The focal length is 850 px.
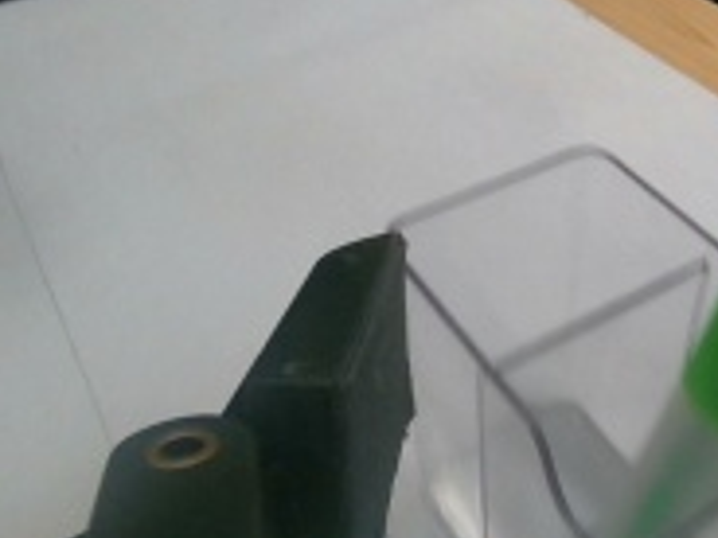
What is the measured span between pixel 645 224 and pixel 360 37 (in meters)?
0.287

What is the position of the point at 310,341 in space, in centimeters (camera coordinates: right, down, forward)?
(-0.4, 0.7, 8.1)

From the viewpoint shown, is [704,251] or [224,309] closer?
[704,251]

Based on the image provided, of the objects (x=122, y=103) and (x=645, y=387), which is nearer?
(x=645, y=387)

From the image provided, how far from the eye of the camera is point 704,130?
363 millimetres

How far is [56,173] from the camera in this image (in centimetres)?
38.7

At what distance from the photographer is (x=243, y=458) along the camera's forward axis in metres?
0.069

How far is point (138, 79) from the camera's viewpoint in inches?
17.15

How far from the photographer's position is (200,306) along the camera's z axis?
32.1 centimetres

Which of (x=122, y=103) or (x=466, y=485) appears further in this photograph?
(x=122, y=103)

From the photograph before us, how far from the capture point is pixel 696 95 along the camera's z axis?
1.253 ft

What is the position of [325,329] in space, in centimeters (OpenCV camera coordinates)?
(-0.3, 0.6, 8.2)

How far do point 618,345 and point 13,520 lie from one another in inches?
7.37

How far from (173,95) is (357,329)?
0.362 metres

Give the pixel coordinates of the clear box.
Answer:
(544,270)

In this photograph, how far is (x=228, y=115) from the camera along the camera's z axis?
40.7 centimetres

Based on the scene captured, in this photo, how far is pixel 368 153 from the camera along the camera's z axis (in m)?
0.376

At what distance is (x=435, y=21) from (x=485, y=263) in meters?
0.283
